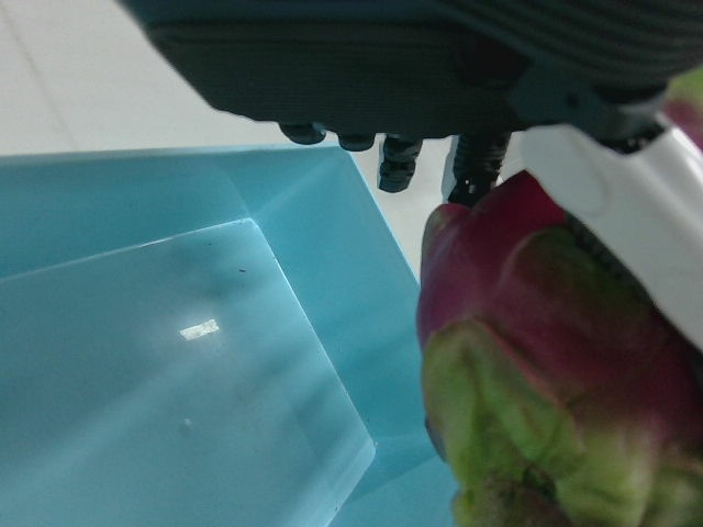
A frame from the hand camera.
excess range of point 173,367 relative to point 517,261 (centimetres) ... 19.9
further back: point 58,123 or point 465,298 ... point 58,123
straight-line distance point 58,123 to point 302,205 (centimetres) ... 16.4
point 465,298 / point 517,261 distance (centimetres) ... 1.4
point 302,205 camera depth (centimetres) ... 37.8
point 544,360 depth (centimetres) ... 9.3
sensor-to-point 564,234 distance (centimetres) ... 10.1
